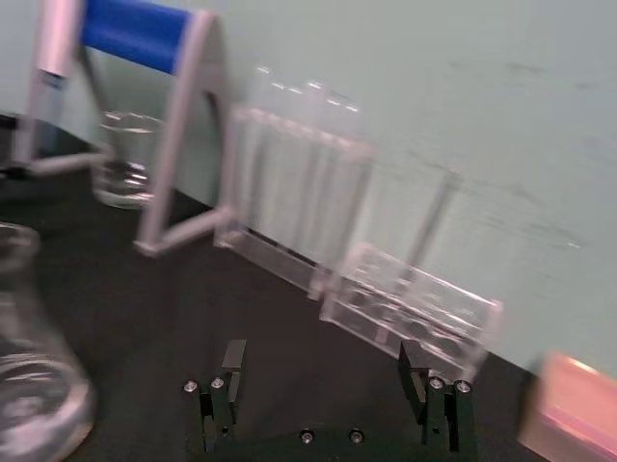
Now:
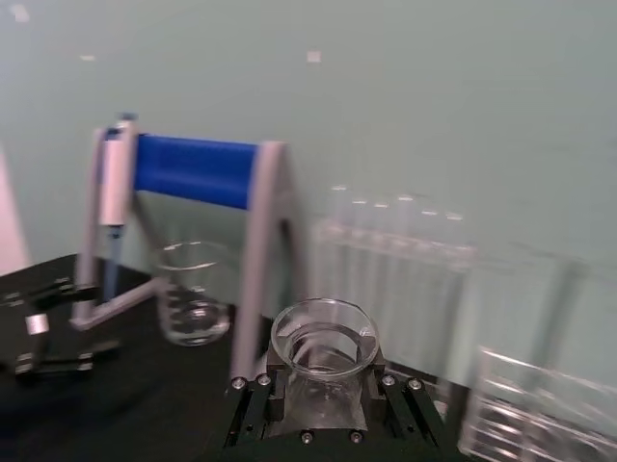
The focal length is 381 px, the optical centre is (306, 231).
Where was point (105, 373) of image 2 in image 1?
[31, 210]
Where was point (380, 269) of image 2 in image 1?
[296, 161]
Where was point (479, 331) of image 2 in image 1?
[369, 230]
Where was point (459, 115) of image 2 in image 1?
[381, 16]
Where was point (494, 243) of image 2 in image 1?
[392, 147]
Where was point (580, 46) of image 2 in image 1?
out of view
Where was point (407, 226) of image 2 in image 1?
[315, 115]
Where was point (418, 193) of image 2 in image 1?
[338, 91]
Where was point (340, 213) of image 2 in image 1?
[261, 94]
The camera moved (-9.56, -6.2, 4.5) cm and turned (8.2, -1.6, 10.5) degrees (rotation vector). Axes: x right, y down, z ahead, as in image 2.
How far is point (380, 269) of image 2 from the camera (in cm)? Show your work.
Match in image 1: (296, 161)
Lens distortion: small
Without the rotation = (296, 161) rotated by (-8.2, 1.6, -10.5) degrees = (299, 218)
Parallax in x = 299 - 380 = -81 px
Pixels from centre = 299 - 306 = -7 px
Depth = (focal length × move right - pixels from centre × move ahead) / parallax = (381 × (-9.56) - (-7) × 4.5) / (-81) = (-3642.36 - (-31.5)) / (-81) = -3610.86 / (-81) = 44.6 cm
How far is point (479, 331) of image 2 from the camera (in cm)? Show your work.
Match in image 1: (369, 230)
Lens distortion: small
Without the rotation = (369, 230) rotated by (-8.2, 1.6, -10.5) degrees = (384, 272)
Parallax in x = 384 - 479 = -95 px
Pixels from centre = 384 - 306 = 78 px
Depth = (focal length × move right - pixels from centre × move ahead) / parallax = (381 × (-9.56) - 78 × 4.5) / (-95) = (-3642.36 - 351) / (-95) = -3993.36 / (-95) = 42.0 cm
